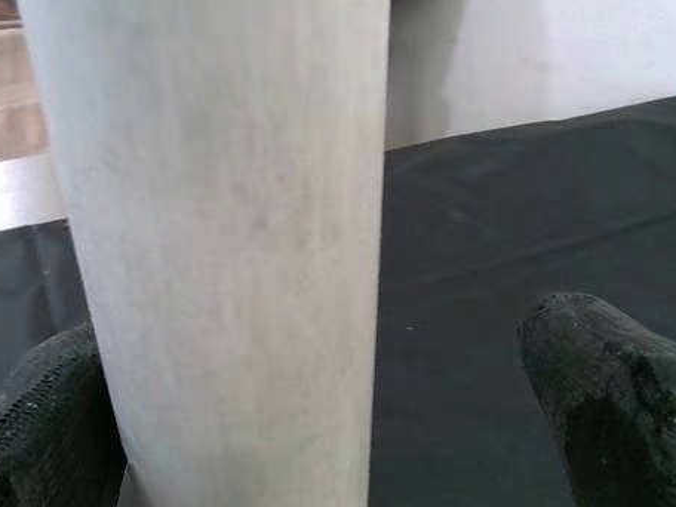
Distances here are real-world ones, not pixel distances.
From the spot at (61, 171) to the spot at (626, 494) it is 72 mm.
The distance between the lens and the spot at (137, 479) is 74 mm.
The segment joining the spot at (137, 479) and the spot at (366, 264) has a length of 41 mm.
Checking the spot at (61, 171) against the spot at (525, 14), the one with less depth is the spot at (61, 171).
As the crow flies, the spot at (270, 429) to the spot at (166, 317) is 18 mm.
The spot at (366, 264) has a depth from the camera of 67 mm.
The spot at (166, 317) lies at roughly 59 mm from the camera.
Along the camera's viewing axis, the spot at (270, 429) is 66 mm out.
